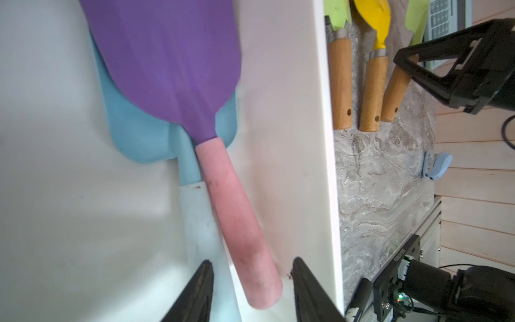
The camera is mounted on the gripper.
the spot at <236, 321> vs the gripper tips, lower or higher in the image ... lower
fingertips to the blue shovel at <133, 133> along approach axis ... 25 mm
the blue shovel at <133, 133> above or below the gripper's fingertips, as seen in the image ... above
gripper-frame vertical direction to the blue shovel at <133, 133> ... up
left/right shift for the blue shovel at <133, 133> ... left by 60 mm
